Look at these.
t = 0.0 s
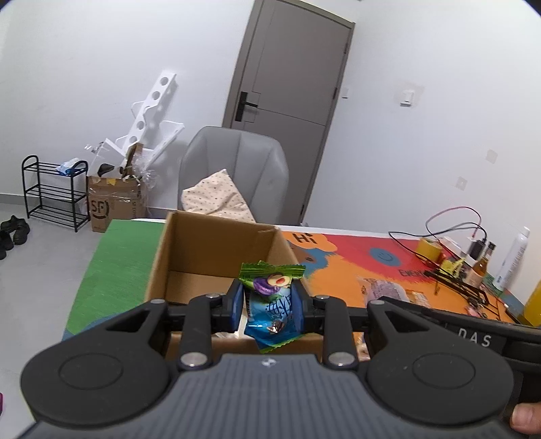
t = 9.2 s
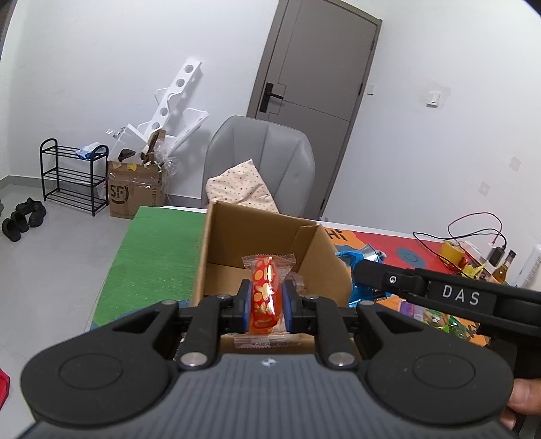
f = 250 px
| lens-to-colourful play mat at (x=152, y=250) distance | 36.3 cm. |
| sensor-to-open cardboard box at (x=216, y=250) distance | 35.2 cm. |
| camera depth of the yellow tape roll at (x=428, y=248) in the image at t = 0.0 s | 62.7 cm. |
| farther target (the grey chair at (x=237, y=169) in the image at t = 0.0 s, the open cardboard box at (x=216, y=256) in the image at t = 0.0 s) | The grey chair. |
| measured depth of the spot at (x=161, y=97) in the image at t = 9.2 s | 147.9 cm. |
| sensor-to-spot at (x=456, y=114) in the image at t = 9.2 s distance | 93.7 cm. |
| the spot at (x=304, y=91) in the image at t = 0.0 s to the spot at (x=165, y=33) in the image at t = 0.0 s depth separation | 50.5 cm. |
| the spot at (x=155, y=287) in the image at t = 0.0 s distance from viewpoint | 21.5 cm. |
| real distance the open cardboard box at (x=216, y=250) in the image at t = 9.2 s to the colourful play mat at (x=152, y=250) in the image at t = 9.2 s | 10.8 cm. |
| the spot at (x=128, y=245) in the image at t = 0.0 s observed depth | 39.8 cm. |
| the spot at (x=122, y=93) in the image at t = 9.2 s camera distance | 145.6 cm. |
